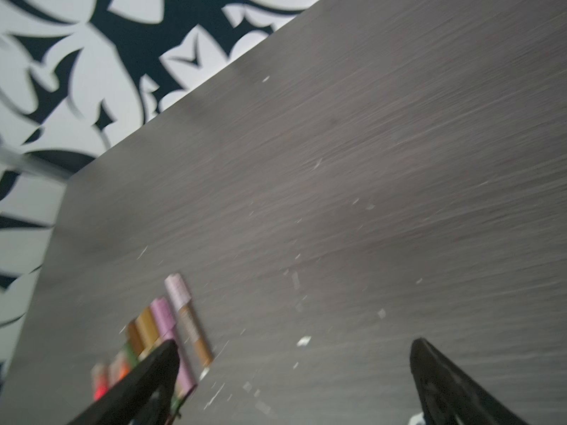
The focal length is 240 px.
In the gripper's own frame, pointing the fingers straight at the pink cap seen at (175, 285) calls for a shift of 177 mm left and 159 mm down.
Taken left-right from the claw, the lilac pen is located 178 mm left.
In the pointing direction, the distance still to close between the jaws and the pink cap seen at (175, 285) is 212 mm.
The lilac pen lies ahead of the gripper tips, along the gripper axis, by 172 mm.
